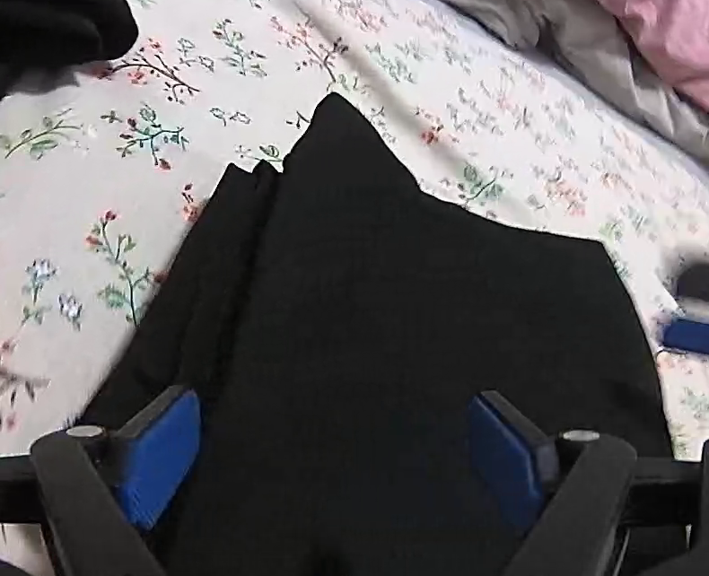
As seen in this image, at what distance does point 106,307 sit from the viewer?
22.7 cm

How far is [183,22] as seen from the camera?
1.192 ft

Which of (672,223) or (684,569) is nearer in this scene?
(684,569)

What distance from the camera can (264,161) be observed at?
313 mm

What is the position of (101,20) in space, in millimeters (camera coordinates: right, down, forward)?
(-119, -124, 278)

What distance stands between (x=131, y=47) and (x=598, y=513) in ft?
1.000

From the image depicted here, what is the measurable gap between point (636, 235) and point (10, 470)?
52.2cm

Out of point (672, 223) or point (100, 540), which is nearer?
point (100, 540)

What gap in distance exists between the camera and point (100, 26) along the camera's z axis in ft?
0.917

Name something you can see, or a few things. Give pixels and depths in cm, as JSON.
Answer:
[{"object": "bed", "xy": [265, 13], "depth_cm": 42.1}]

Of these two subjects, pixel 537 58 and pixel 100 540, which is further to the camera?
pixel 537 58

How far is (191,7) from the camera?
14.90 inches

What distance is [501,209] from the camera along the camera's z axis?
42.2 centimetres

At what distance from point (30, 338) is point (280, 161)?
0.559 ft

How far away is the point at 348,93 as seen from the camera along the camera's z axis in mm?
409

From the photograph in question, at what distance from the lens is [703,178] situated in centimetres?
74.2

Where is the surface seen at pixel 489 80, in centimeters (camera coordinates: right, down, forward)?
(11.8, -17.9, 55.1)
